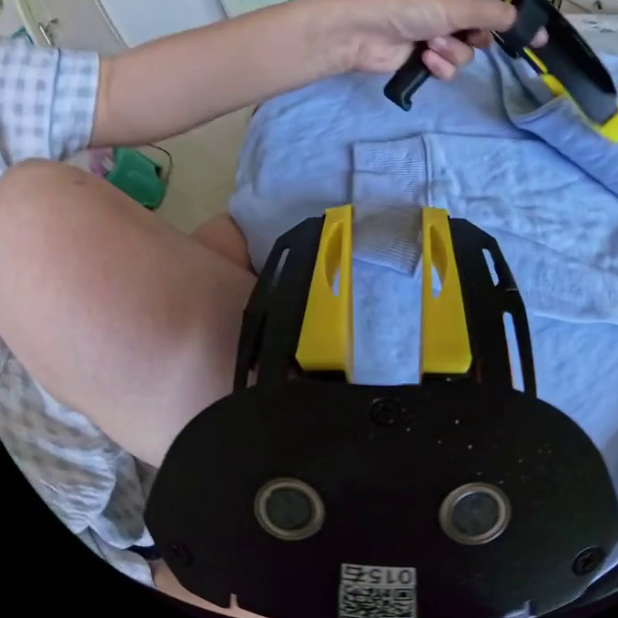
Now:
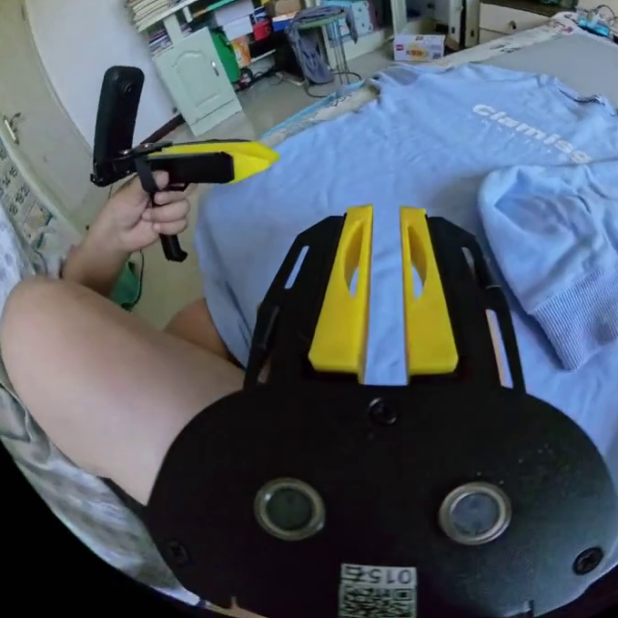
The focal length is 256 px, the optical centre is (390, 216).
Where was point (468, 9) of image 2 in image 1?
out of view
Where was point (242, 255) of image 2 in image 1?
[248, 157]
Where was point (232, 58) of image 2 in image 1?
out of view
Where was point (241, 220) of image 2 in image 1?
[257, 121]
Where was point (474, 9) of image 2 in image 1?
out of view
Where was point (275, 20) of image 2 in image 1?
out of view
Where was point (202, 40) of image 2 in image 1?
out of view
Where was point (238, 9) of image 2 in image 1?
out of view
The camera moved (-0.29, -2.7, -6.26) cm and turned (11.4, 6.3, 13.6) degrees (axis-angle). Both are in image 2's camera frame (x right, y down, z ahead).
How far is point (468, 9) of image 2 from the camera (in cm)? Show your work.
Same point in image 1: out of view, so can't triangulate
Depth ≈ 194.1 cm
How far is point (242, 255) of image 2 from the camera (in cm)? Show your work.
Same point in image 1: (248, 157)
Lens distortion: too large to triangulate
Depth ≈ 35.0 cm
